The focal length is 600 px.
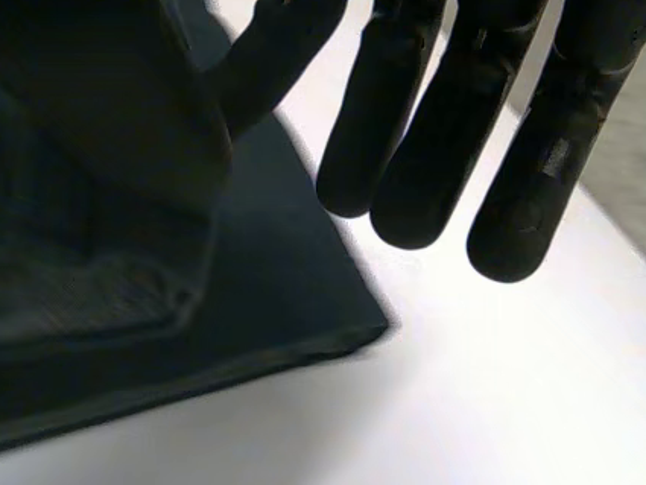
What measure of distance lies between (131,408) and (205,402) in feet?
0.091

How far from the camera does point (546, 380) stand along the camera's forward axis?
0.343 metres

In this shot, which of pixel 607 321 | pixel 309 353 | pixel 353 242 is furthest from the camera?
pixel 607 321

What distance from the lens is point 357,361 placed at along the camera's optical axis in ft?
0.884

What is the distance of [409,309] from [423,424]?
0.066 meters

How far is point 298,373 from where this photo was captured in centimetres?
24.6

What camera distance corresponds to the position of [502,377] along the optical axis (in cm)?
32.1

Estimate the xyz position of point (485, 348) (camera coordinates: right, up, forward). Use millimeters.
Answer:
(90, -59, 329)

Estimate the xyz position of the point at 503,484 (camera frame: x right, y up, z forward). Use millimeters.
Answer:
(83, -111, 271)

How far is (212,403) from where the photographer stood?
8.48 inches

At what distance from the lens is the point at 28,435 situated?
0.175 m

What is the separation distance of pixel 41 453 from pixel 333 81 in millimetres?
332

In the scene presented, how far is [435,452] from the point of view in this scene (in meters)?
0.259

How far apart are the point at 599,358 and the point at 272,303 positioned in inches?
10.04

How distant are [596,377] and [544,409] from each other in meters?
0.077

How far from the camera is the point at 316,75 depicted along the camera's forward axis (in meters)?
0.427

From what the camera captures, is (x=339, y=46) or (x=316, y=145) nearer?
(x=316, y=145)

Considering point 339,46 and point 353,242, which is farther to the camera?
point 339,46

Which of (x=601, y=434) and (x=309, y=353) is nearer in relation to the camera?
(x=309, y=353)

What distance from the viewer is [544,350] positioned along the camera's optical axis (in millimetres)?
364

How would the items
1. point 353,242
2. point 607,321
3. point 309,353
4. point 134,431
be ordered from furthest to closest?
1. point 607,321
2. point 353,242
3. point 309,353
4. point 134,431

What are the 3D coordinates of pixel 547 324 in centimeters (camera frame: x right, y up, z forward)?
(14.6, -5.3, 38.7)

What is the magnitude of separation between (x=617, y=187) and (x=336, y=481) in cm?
48.9
